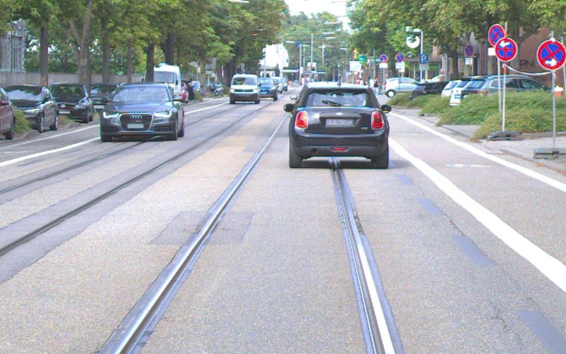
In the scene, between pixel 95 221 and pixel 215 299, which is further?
pixel 95 221

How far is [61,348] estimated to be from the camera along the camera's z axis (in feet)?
34.9

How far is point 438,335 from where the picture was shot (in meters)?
11.3

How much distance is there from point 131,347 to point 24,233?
7955mm

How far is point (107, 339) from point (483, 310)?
108 inches

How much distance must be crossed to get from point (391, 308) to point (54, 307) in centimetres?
221

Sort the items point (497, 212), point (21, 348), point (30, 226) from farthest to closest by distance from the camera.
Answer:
point (497, 212), point (30, 226), point (21, 348)

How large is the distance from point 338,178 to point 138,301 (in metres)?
16.0

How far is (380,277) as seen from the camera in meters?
14.7

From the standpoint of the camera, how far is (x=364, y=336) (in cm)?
1120

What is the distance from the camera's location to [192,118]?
47.0m

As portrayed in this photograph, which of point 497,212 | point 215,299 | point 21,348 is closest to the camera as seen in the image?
point 21,348

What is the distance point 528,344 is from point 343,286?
305cm

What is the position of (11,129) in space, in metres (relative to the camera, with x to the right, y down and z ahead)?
(-6.96, -1.21, 49.02)

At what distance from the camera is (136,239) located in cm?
1770

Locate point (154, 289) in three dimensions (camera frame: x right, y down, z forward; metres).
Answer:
(-0.92, 0.80, 13.77)

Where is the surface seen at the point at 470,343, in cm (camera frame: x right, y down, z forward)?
(108, 95, 1096)

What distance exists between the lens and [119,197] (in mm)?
24290

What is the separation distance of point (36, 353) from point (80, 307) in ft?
6.33

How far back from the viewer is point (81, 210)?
21852 mm

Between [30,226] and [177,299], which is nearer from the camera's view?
[177,299]

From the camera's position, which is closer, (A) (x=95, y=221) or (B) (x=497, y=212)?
(A) (x=95, y=221)

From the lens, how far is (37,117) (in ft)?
180
